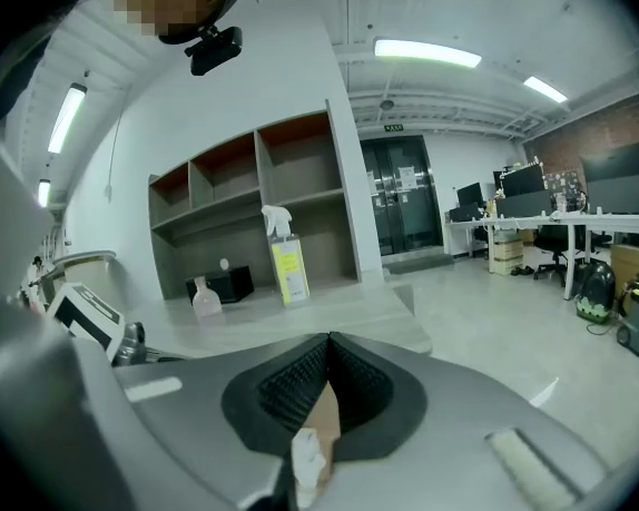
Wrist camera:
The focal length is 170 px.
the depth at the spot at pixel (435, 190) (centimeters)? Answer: ~268.9 cm.
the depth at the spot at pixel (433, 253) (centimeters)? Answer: ~286.8 cm.
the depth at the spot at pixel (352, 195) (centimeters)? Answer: ~59.3 cm.
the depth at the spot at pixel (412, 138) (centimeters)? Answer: ~270.1 cm.
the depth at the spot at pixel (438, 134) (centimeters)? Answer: ~250.2 cm.
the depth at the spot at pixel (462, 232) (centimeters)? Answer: ~264.1 cm.
